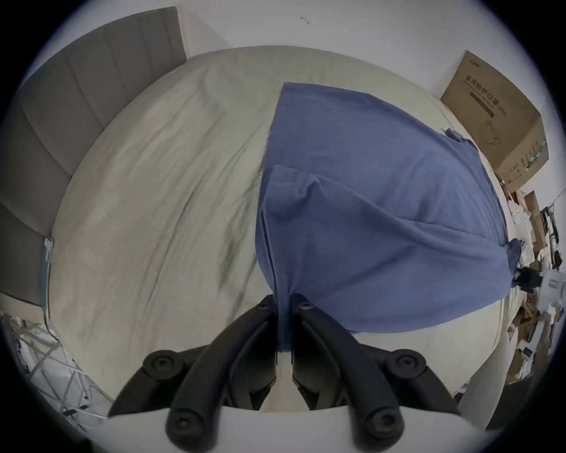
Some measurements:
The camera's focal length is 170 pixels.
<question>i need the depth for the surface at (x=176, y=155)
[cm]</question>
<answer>16.6 cm</answer>
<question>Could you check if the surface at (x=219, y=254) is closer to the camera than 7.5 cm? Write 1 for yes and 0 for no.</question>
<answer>0</answer>
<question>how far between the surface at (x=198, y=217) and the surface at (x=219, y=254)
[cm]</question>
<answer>4.1 cm</answer>
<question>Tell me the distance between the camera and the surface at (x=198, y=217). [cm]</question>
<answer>13.8 cm</answer>
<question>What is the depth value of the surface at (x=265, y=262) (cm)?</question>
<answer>12.8 cm</answer>
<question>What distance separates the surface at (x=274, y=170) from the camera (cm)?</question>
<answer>16.0 cm</answer>
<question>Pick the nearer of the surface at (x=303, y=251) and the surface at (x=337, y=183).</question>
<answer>the surface at (x=303, y=251)</answer>
